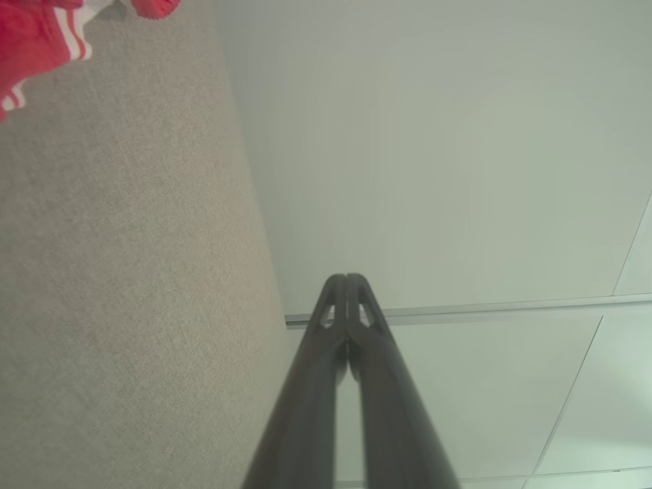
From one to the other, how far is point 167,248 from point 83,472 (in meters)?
0.132

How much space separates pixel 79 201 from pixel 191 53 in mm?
183

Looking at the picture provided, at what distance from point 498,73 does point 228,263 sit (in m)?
0.493

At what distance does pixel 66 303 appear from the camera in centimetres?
16.4

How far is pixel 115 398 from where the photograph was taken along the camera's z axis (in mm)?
192

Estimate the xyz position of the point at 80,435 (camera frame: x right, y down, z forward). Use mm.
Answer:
(-123, 96, 172)

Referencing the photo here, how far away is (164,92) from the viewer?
9.50 inches

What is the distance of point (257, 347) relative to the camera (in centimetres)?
40.5

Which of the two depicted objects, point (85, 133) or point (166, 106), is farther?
point (166, 106)

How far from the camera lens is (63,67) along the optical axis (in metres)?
0.161

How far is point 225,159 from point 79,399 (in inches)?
9.56

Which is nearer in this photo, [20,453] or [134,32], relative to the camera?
[20,453]

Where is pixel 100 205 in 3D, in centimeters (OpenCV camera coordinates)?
(-12.0, -2.1, 18.3)

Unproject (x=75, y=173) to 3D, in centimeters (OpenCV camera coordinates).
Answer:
(-12.3, -3.5, 16.9)

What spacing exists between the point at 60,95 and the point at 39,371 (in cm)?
12.7

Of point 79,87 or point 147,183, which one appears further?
point 147,183

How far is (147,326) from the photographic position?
0.217 metres

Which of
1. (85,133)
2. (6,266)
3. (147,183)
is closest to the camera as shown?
(6,266)

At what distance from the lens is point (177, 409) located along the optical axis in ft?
0.809

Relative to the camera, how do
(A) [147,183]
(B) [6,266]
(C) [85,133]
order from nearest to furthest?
(B) [6,266]
(C) [85,133]
(A) [147,183]

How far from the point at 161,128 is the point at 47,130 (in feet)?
0.286

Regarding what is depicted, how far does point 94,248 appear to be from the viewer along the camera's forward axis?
0.589 feet

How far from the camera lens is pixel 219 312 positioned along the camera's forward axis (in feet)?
1.029
